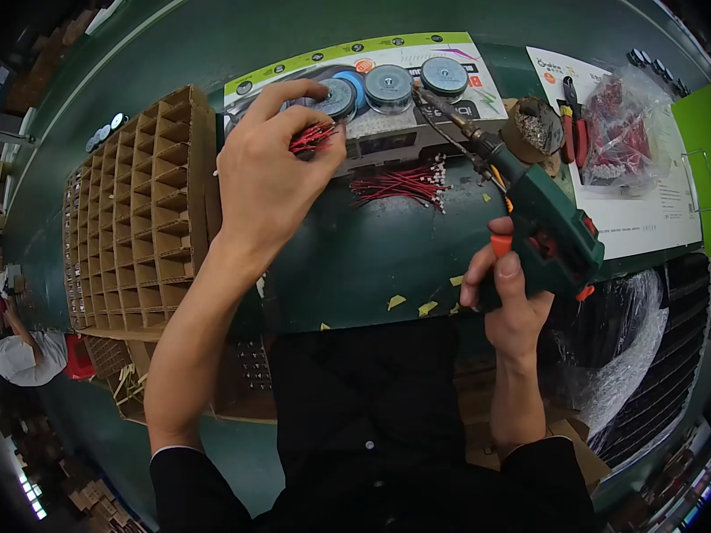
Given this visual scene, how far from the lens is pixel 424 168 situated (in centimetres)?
30.4

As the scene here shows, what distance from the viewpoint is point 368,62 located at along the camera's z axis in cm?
22.0

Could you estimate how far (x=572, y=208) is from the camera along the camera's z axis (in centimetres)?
13.0

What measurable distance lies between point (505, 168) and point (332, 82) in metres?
0.16

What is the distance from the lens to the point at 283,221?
18.8cm

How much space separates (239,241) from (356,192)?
0.602 feet

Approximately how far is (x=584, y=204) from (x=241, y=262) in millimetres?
446

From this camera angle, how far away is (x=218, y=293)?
0.19 metres

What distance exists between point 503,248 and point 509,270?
0.116 feet

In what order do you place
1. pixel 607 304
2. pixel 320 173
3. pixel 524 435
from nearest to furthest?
pixel 320 173 → pixel 524 435 → pixel 607 304

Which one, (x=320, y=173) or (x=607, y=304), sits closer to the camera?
(x=320, y=173)

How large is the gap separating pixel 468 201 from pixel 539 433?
1.148 ft

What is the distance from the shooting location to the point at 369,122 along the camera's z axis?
0.734ft

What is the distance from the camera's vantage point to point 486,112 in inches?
8.22

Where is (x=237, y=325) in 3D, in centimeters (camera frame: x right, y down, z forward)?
(-51.9, 25.8, 110.0)

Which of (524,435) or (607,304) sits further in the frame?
(607,304)

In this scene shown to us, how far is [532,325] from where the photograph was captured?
0.19m

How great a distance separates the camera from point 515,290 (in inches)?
7.01

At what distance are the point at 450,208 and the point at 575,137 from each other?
0.860 feet

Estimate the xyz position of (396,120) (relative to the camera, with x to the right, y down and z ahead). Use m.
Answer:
(0.038, -0.133, 0.220)

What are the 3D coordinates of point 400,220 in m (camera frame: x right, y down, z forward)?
(0.055, -0.057, 0.331)

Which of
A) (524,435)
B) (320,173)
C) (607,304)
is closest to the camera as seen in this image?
(320,173)
